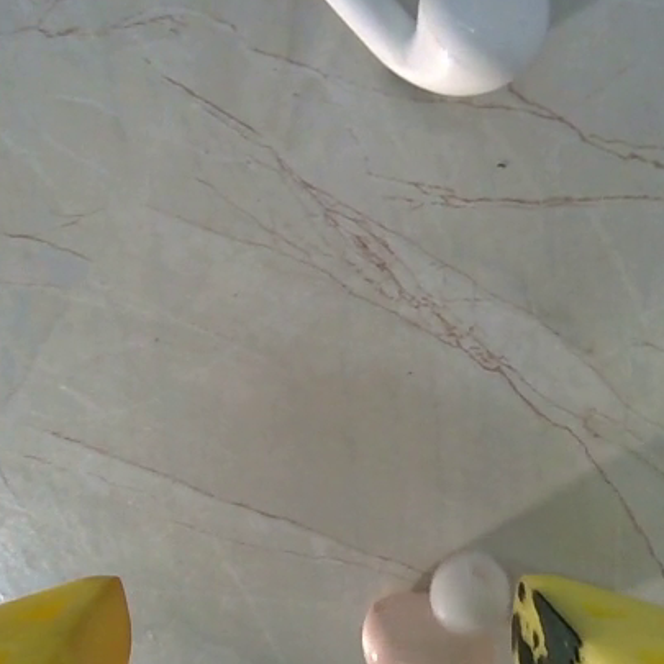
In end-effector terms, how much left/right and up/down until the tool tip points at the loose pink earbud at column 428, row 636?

19 mm to the right and 18 mm down.

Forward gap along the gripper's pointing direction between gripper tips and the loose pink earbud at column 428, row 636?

11 mm.

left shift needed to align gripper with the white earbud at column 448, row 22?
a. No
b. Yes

a

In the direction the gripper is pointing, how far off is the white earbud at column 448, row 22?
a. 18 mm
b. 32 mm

a

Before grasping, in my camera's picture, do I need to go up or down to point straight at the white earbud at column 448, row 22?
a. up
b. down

a

